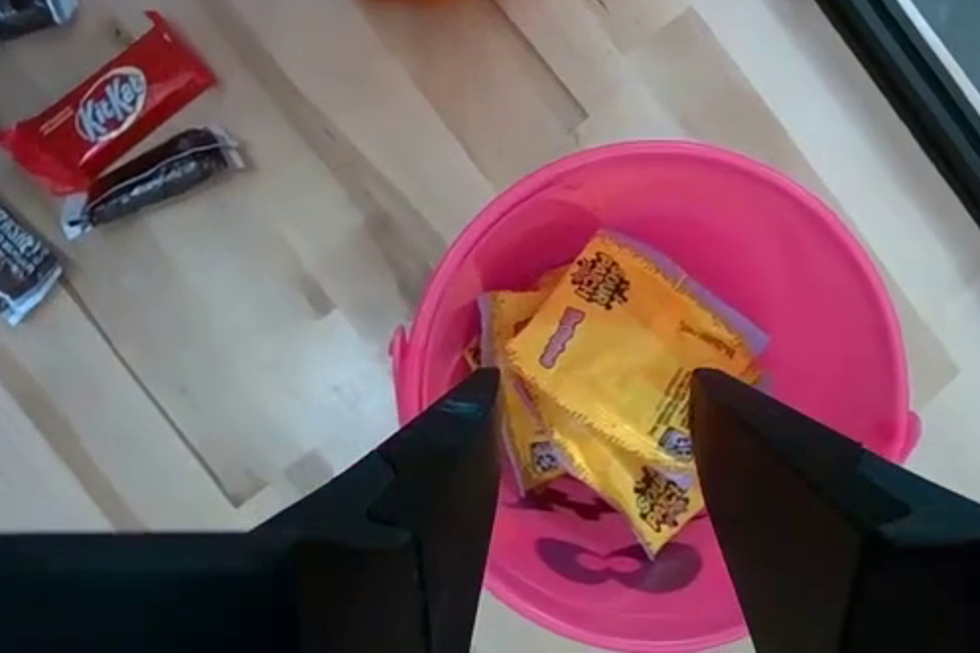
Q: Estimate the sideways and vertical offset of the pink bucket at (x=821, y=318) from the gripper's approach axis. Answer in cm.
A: 7.8 to the right, then 2.6 down
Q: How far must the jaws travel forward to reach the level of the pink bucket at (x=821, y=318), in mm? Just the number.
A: 100
